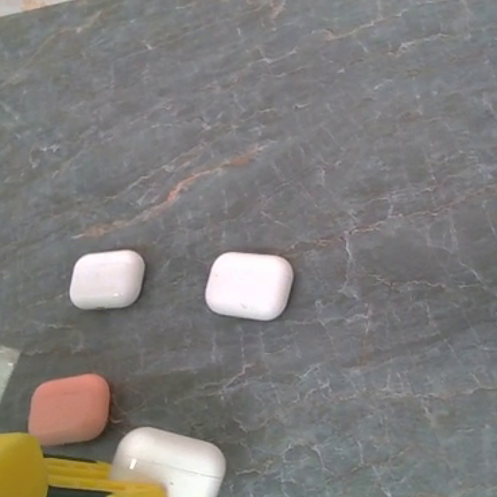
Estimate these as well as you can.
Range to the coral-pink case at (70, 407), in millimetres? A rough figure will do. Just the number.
354
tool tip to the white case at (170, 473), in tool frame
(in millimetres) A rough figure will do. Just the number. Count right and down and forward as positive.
-69, +144, +126
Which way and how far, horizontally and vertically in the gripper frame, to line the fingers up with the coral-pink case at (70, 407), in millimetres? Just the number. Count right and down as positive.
-158, +172
